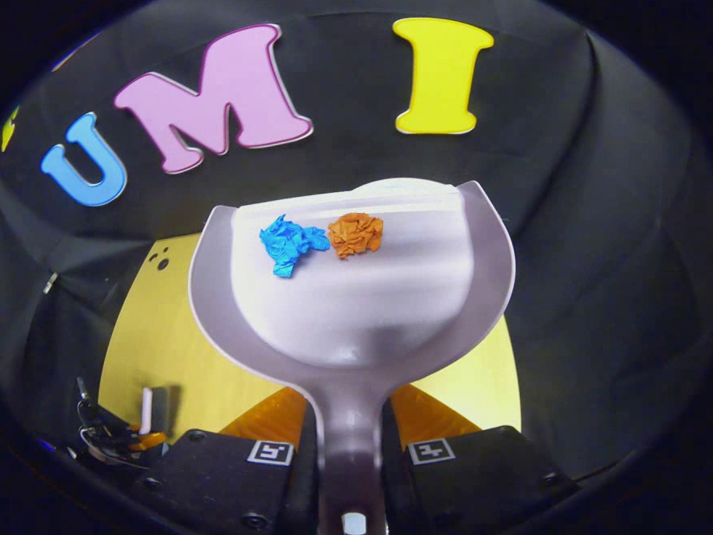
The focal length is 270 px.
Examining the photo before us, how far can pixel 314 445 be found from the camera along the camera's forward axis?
2.88 inches

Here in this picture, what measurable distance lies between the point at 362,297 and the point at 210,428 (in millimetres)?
429

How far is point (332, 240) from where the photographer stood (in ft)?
0.598

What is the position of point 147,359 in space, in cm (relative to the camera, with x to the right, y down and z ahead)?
(-46.8, 23.8, 40.3)

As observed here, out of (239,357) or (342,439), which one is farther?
(239,357)

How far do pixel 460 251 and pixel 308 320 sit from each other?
119 millimetres

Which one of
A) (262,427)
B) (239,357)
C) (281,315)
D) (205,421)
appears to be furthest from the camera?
(205,421)

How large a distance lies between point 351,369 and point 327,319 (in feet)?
0.131

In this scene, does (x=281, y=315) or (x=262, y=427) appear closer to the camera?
(x=262, y=427)

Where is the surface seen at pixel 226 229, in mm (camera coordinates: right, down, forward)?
(-104, -35, 187)

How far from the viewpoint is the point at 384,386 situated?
0.386 ft

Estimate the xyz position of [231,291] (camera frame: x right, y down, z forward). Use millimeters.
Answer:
(-92, 21, 174)

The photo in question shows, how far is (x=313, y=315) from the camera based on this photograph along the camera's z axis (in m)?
0.168

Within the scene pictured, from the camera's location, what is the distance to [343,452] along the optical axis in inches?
3.15

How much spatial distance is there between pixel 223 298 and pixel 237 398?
1.066 feet

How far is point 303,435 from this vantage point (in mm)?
79

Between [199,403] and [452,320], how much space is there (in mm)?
472

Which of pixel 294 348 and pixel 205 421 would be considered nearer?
pixel 294 348

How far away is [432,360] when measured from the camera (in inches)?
5.02

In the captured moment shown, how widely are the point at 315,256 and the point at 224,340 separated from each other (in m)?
0.093

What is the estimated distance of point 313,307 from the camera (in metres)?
0.171

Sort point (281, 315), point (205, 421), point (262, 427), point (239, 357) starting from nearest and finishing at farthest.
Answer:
point (262, 427) → point (239, 357) → point (281, 315) → point (205, 421)

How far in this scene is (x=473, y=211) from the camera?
170 millimetres
